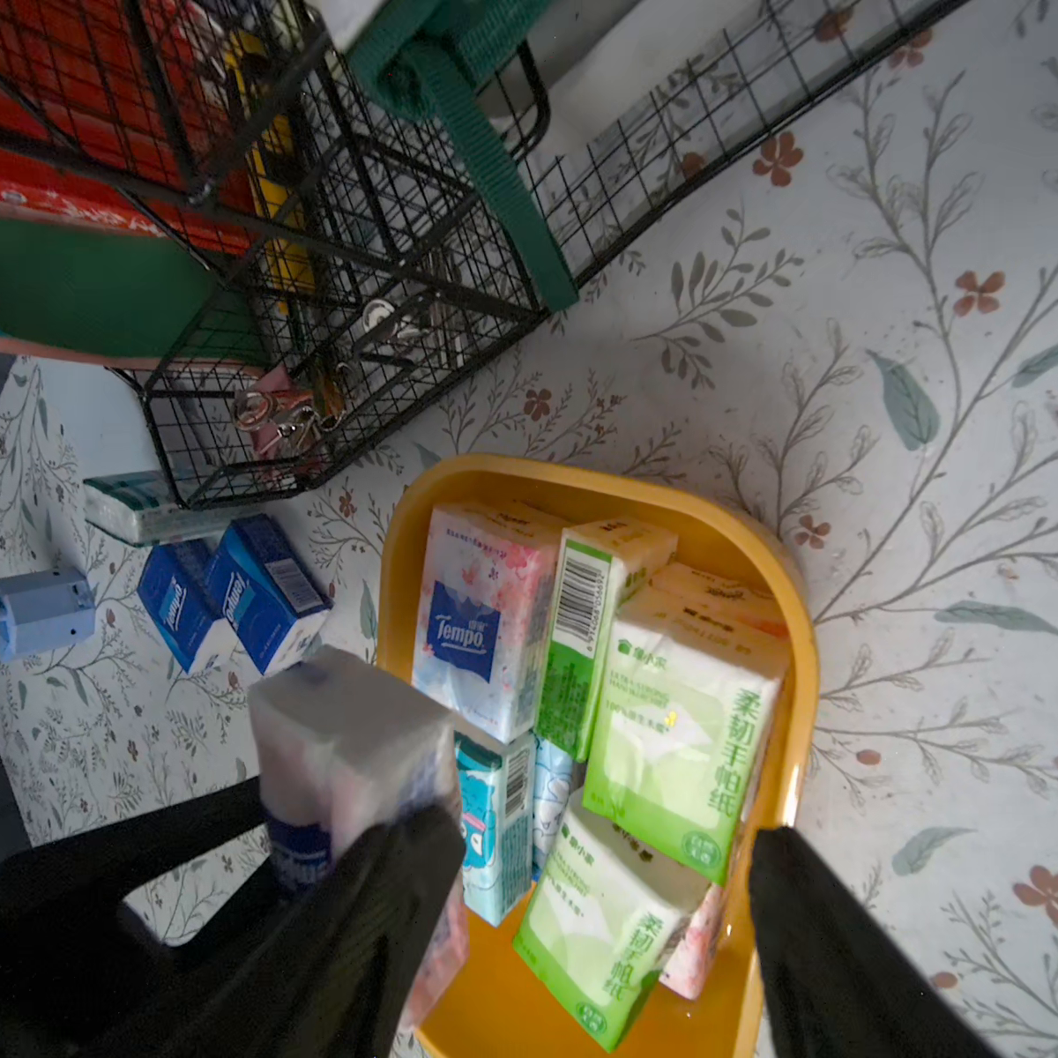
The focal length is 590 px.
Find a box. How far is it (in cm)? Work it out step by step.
Position in the image: (261, 582)
Endpoints: (226, 617), (303, 567)
Span in the image = √((303 - 226)² + (617 - 567)²) = 92 px
True span ≈ 5.6 cm
Distance from the camera = focal length · true span / span in the image = 590 · 5.6 / 92 = 35.9 cm
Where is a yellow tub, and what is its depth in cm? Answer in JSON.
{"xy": [496, 1016], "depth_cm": 26.5}
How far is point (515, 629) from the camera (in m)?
0.218
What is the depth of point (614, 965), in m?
0.212
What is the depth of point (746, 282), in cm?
22.7
